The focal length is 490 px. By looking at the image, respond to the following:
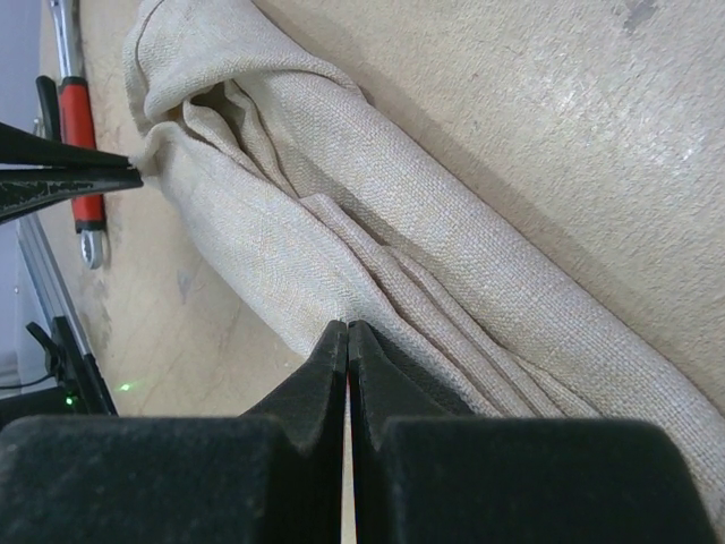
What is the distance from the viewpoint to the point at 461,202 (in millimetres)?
123

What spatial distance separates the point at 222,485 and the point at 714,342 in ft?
0.320

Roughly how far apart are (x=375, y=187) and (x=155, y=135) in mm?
101

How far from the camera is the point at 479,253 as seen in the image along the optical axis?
0.120 meters

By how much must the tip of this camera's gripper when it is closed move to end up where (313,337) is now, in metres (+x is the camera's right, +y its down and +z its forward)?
(-0.012, 0.003, 0.008)

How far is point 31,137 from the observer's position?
0.166 metres

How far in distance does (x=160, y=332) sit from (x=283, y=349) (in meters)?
0.133

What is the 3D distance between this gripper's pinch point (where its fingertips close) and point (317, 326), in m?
0.012

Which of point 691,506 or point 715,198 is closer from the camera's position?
point 691,506

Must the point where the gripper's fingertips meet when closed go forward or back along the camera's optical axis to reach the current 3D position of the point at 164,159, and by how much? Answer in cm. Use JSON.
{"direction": "forward", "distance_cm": 4.3}

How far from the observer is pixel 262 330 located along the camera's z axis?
0.687 feet

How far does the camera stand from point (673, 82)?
3.69 inches

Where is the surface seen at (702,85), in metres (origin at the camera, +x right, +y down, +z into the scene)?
(0.062, -0.034, 0.090)

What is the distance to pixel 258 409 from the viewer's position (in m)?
0.080

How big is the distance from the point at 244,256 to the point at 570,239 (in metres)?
0.104

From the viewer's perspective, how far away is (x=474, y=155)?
0.415 ft

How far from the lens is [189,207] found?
7.23 inches

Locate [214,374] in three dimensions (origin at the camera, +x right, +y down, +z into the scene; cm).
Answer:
(-7.5, 5.2, 24.7)

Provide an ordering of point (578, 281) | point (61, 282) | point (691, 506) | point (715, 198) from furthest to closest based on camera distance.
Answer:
1. point (61, 282)
2. point (578, 281)
3. point (715, 198)
4. point (691, 506)

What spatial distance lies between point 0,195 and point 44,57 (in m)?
0.359

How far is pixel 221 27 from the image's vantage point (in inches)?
6.59

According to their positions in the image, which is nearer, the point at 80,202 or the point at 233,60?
the point at 233,60

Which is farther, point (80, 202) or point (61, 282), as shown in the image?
point (61, 282)

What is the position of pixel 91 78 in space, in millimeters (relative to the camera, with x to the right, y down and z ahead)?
(-191, -136, 342)

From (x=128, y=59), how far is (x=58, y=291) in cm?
37.6

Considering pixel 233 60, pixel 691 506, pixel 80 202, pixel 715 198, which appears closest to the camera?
pixel 691 506

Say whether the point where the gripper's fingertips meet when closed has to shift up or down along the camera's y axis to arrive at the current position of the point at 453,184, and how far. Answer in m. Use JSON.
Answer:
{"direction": "up", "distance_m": 0.040}
